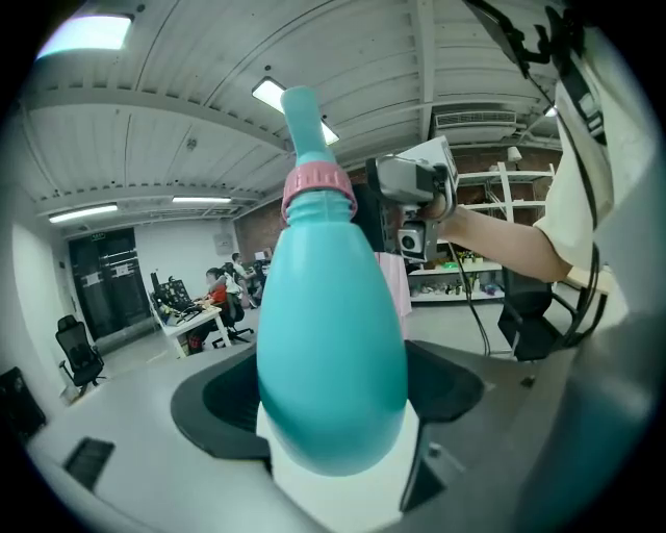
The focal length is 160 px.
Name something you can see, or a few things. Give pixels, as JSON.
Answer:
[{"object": "bottle", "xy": [330, 344]}, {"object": "pink collar", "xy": [317, 186]}]

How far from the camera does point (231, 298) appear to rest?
6.337ft
